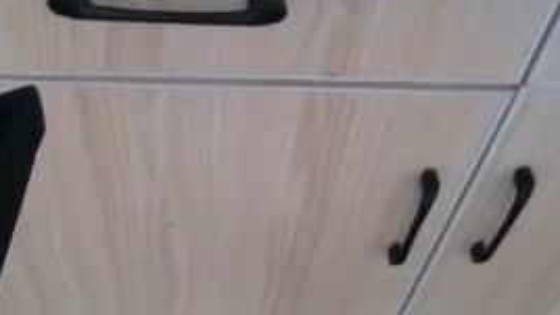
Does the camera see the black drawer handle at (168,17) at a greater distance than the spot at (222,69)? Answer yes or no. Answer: no
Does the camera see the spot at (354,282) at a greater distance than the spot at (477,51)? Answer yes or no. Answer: yes
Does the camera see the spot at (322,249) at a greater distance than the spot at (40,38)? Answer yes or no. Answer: yes
